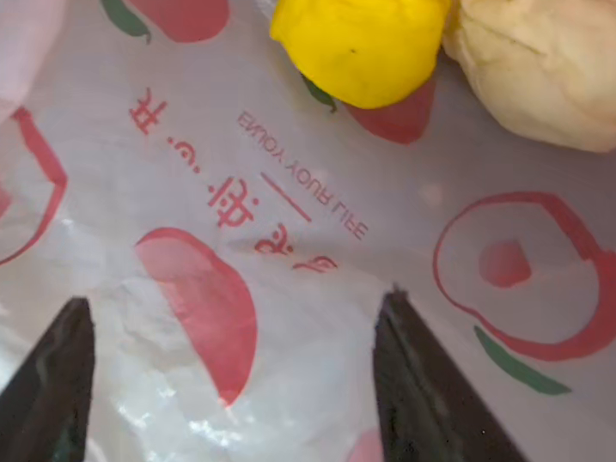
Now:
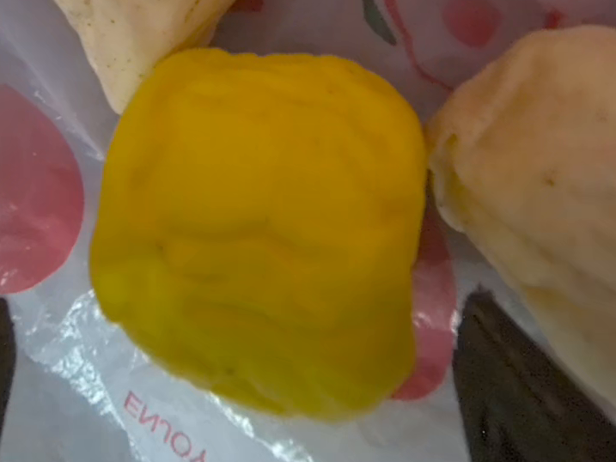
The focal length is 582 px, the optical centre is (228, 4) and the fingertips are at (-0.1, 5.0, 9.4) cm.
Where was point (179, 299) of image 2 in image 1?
[336, 12]
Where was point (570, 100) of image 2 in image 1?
out of view
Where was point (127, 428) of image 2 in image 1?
[238, 130]
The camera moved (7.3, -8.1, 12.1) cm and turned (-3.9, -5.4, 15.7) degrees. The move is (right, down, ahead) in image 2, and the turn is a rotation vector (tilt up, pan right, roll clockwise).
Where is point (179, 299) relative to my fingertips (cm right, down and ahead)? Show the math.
In image 1: (336, 12)
Lens distortion: small
With the camera's turn undone = (336, 12) rotated by (3.9, 5.4, -15.7) degrees = (386, -65)
Parallax in y = -65 − 299 = -364 px
Pixels from centre = -65 − 4 = -69 px
Depth = (focal length × move down − pixels from centre × move ahead) / parallax = (582 × (-8.1) − (-69) × 12.1) / (-364) = (-4714.2 − (-834.9)) / (-364) = -3879.3 / (-364) = 10.7 cm
Right of the camera ≈ -0.9 cm
Down from the camera ≈ 5.1 cm
Offset = (right, down, depth) − fingertips = (-0.9, 5.1, 10.7) − (-0.1, 5.0, 9.4) = (-0.8, 0.1, 1.3) cm
Between the fingers? maybe
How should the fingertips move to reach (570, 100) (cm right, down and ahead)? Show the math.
In image 1: out of view, so can't triangulate
Depth by eye ≈ 10.8 cm
Right of the camera = (x − centre x) × depth / focal length = (570 − 228) × 10.8 / 582 = 6.3 cm
Down from the camera = (y − centre y) × depth / focal length = (100 − 4) × 10.8 / 582 = 1.8 cm
Offset = (right, down, depth) − fingertips = (6.3, 1.8, 10.8) − (-0.1, 5.0, 9.4) = (6.4, -3.2, 1.4) cm
Between the fingers? no
